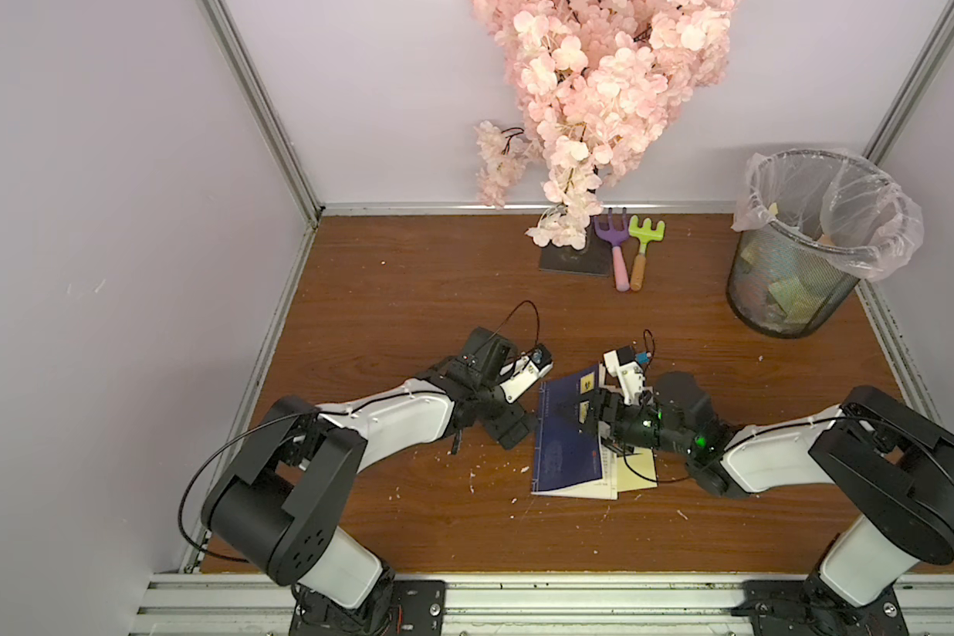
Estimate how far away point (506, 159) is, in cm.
102.9
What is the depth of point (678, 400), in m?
0.693
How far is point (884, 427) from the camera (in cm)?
52.9
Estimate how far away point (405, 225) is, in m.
1.241
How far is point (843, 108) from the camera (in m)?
1.078
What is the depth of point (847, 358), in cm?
98.9
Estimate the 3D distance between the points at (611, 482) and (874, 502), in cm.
43.8
